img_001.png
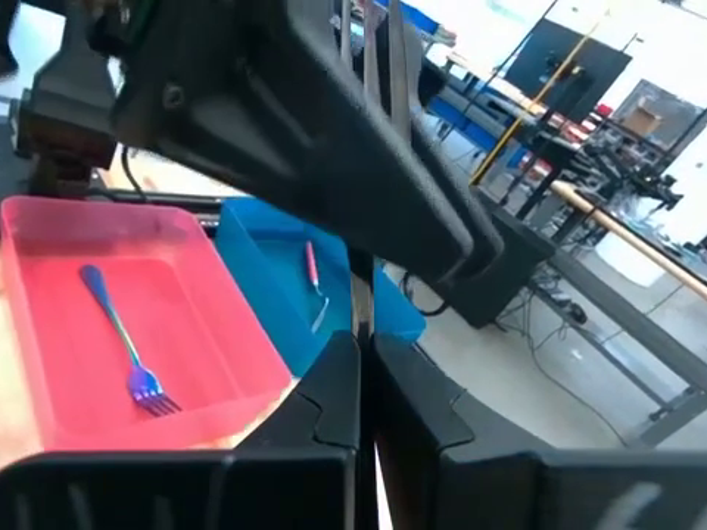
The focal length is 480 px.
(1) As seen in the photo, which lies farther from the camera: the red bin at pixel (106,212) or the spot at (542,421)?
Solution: the spot at (542,421)
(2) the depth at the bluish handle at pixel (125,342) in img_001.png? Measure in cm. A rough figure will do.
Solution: 42 cm
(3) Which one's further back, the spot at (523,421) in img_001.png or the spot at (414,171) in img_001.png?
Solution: the spot at (523,421) in img_001.png
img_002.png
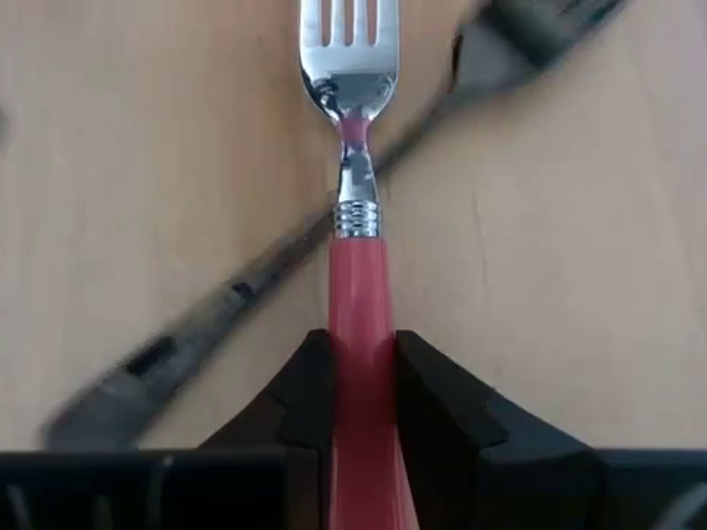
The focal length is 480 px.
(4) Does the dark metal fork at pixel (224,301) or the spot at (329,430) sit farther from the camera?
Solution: the dark metal fork at pixel (224,301)
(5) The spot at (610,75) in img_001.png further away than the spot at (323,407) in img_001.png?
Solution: yes
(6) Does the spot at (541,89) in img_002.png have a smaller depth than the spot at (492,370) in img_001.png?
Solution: yes
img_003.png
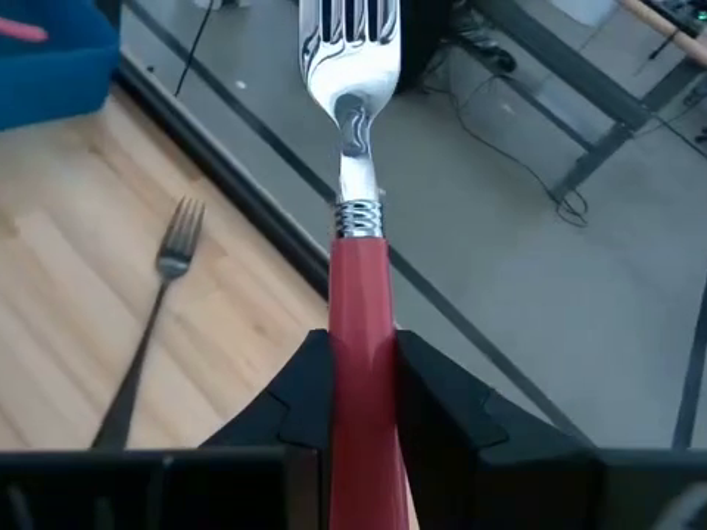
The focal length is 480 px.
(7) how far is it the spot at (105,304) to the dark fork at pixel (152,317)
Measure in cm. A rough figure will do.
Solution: 3 cm
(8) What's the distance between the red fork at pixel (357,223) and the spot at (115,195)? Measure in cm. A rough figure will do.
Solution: 33 cm
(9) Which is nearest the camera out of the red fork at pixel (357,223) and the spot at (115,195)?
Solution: the red fork at pixel (357,223)
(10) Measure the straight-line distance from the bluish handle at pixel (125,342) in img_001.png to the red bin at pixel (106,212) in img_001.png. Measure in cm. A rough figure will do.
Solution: 14 cm
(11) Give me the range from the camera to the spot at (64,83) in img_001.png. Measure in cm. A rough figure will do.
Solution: 40 cm
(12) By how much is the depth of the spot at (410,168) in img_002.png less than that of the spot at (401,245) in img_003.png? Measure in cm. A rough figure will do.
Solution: 165 cm
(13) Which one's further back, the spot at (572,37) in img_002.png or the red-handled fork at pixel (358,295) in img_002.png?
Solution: the spot at (572,37) in img_002.png
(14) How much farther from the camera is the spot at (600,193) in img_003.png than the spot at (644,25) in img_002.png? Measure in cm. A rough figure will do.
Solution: 265 cm
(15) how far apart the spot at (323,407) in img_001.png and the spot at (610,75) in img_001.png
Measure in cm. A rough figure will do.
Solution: 312 cm
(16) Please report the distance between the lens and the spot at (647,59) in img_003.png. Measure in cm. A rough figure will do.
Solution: 216 cm
